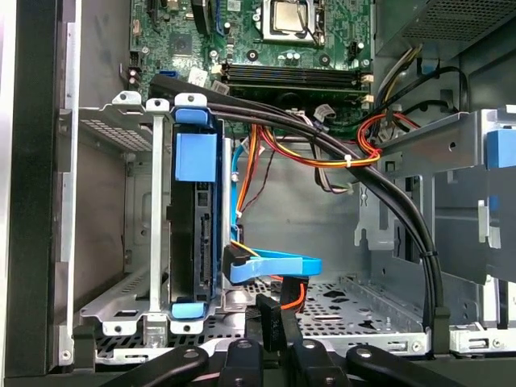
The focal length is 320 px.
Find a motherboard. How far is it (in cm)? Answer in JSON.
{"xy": [285, 54], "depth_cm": 32.2}
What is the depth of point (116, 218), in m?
0.289
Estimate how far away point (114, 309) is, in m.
0.183
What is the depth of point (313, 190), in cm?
33.9
